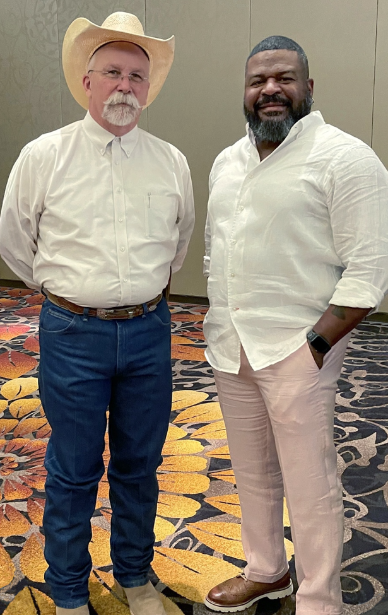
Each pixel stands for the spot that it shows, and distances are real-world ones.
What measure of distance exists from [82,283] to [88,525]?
719 millimetres

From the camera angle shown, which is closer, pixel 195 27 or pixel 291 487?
pixel 291 487

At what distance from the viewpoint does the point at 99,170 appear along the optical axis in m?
1.83

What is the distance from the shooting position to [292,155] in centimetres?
174

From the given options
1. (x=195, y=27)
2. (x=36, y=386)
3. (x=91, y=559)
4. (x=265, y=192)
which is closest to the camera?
(x=265, y=192)

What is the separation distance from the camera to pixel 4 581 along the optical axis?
84.5 inches

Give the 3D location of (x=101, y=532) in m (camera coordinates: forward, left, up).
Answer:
(2.45, 0.35, -0.85)

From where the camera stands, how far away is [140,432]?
191 centimetres

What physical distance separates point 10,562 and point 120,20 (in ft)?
5.91

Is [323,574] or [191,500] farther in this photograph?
[191,500]

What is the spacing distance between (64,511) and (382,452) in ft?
5.78

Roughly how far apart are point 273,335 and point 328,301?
0.57 feet

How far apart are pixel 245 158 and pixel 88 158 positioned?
1.47 ft

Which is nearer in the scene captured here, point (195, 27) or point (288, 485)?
point (288, 485)

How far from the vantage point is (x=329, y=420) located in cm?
175

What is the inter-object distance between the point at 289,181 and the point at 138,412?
2.57 ft

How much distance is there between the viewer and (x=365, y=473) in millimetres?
2883

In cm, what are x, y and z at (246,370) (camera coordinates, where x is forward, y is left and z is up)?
(182, -15, -18)

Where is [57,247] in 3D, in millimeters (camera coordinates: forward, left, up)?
(1829, 384, 169)

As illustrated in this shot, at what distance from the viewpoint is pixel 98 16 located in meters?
6.49

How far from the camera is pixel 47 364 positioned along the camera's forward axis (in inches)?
72.9

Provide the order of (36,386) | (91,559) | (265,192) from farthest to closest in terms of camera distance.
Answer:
1. (36,386)
2. (91,559)
3. (265,192)

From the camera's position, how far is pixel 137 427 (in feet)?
6.27
